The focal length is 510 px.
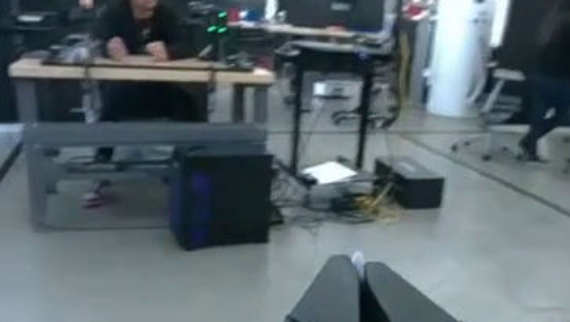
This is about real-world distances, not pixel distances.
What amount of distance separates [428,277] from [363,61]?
1.455 meters

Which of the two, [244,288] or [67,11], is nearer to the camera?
[244,288]

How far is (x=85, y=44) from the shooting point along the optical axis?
8.562ft

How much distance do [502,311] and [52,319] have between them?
1.762 metres

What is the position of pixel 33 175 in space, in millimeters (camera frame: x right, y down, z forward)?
(-1226, 77, 2550)

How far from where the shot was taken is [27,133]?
244.7 centimetres

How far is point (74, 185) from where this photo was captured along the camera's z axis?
3.144 meters

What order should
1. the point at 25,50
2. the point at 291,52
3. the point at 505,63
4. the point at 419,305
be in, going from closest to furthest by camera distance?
1. the point at 419,305
2. the point at 25,50
3. the point at 291,52
4. the point at 505,63

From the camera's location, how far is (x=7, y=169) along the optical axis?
347.5 cm

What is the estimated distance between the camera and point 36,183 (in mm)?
2563

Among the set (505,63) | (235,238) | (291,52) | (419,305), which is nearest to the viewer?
(419,305)

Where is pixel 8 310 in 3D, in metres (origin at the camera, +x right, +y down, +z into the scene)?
(-1.028, 0.559, 1.911)

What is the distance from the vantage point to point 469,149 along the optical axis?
4623mm

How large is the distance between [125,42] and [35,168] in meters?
0.802

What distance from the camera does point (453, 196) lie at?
133.34 inches

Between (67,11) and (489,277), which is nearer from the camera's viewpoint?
(489,277)

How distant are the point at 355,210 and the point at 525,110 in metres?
2.304

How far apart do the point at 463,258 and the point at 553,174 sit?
202.2 cm

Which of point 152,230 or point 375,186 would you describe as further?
point 375,186

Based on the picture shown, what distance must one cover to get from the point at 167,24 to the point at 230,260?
4.541 feet

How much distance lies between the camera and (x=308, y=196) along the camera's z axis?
3.150 metres

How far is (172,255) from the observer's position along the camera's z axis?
2.381 m

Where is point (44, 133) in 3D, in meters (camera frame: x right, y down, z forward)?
(-1.130, -0.124, 2.468)
